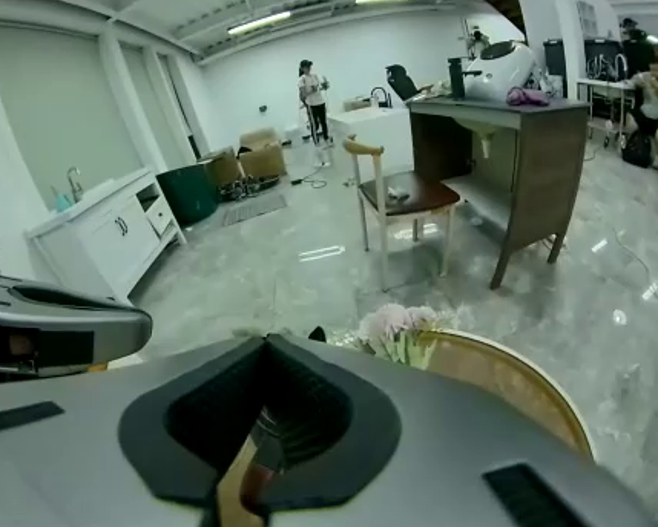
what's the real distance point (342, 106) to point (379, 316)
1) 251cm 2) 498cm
2
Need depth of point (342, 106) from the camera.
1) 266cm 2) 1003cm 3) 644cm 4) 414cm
4
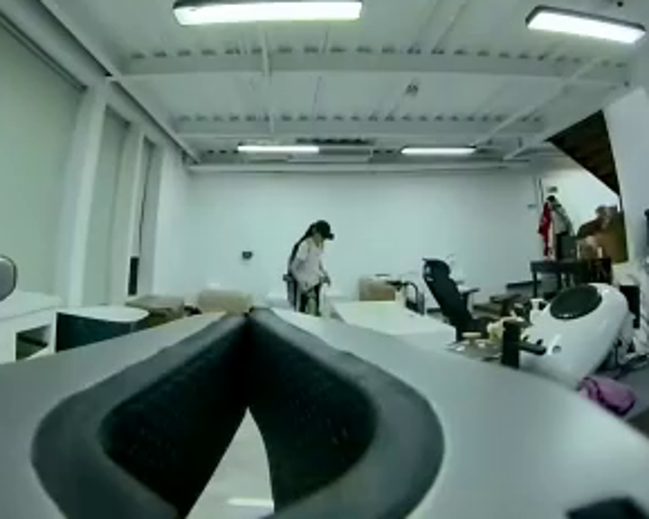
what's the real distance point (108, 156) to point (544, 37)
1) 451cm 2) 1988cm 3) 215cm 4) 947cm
1
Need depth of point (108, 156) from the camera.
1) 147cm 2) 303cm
2
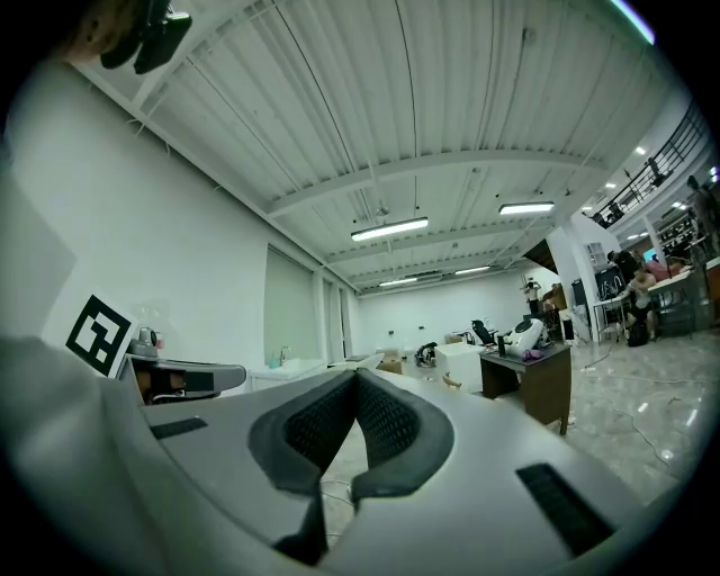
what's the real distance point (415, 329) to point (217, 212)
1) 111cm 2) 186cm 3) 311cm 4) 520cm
4
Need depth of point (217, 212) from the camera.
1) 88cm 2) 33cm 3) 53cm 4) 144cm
4
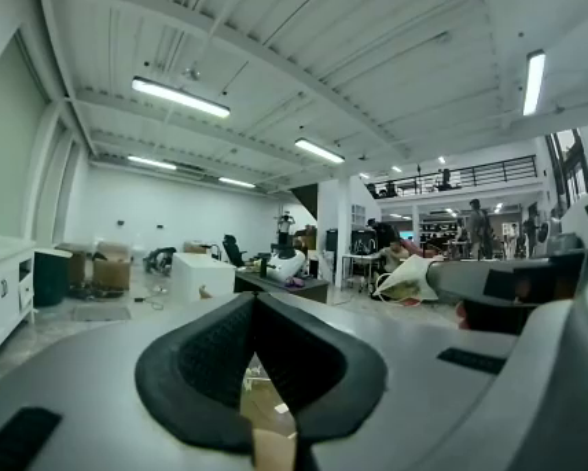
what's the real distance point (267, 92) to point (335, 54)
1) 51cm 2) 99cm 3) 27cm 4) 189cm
2
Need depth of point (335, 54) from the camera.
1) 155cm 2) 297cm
1
